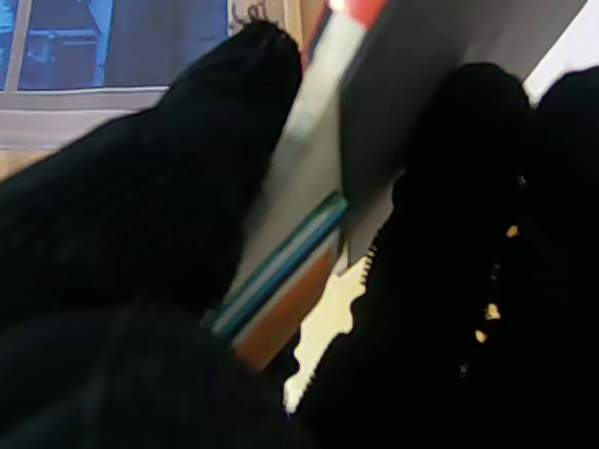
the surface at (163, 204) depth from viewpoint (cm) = 6.9
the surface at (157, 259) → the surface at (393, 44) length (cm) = 4.2
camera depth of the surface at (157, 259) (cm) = 6.8
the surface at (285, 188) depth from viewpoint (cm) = 8.5
